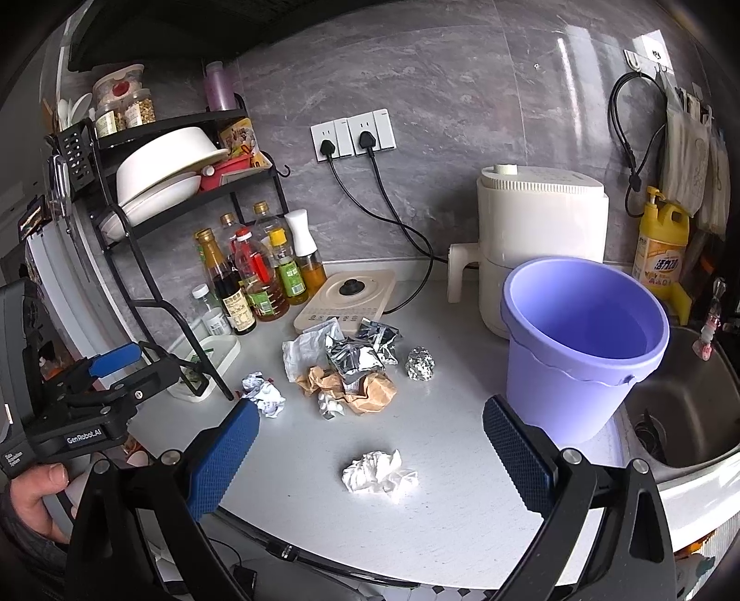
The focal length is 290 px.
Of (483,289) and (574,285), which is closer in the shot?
(574,285)

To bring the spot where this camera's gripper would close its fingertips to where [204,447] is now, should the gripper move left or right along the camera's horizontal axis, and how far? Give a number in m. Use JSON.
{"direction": "left", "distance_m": 0.052}

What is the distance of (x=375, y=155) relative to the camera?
0.518 meters

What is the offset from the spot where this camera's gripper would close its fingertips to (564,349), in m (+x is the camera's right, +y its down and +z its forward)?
(0.150, -0.011, 0.052)

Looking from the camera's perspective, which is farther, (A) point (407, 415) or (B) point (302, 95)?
(B) point (302, 95)

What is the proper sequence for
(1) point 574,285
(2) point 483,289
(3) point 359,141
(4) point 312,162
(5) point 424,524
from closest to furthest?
1. (5) point 424,524
2. (1) point 574,285
3. (2) point 483,289
4. (3) point 359,141
5. (4) point 312,162

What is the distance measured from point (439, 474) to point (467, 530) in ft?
0.254

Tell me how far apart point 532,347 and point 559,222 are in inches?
7.59

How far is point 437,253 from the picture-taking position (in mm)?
613

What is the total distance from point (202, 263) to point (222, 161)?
264mm

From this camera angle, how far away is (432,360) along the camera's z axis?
1.422ft

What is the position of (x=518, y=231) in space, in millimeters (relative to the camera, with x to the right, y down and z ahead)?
(190, -110, 316)

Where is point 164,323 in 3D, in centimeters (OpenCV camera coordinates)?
(-45.3, 1.5, 50.5)

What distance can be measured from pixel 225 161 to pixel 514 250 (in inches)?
20.94

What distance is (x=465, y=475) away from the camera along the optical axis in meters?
0.272

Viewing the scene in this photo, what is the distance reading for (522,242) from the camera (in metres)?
0.321

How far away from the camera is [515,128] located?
1.301ft

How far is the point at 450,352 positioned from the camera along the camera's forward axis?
439mm

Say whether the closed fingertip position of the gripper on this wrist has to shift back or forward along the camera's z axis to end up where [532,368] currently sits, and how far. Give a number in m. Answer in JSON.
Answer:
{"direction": "forward", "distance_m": 0.093}

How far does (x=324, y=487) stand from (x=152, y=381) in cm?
24.2

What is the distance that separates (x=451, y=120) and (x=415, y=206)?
0.204 meters

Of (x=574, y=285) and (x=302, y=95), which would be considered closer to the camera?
(x=574, y=285)

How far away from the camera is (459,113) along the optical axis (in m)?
0.416

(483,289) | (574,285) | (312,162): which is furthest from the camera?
(312,162)

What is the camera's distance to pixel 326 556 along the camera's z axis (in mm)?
217

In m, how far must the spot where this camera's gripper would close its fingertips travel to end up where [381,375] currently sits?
0.257

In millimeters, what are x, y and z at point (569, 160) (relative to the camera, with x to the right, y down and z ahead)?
(390, -307, 390)
